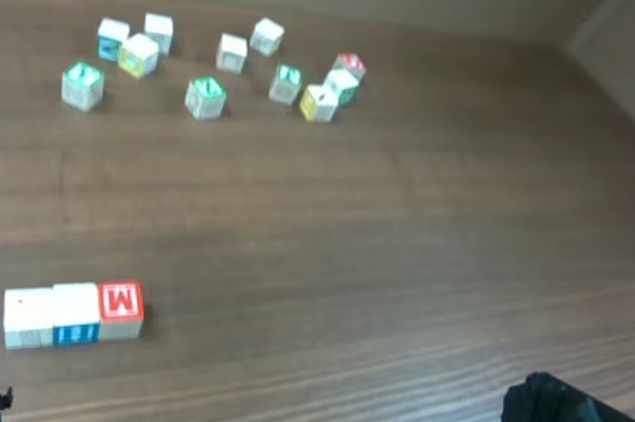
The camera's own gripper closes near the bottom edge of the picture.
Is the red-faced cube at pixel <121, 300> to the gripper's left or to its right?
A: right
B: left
B: left
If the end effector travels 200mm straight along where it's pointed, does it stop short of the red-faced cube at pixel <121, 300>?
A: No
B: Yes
B: Yes
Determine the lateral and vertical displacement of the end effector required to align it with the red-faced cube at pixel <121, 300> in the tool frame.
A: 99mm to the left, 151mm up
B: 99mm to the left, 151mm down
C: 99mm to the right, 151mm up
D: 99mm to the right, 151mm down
B: 99mm to the left, 151mm down
